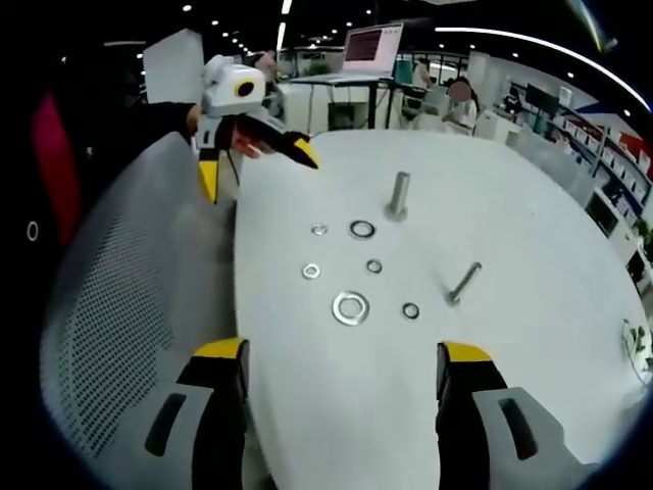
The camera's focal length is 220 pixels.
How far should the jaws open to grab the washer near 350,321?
approx. 4 centimetres

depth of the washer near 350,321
approx. 20 centimetres

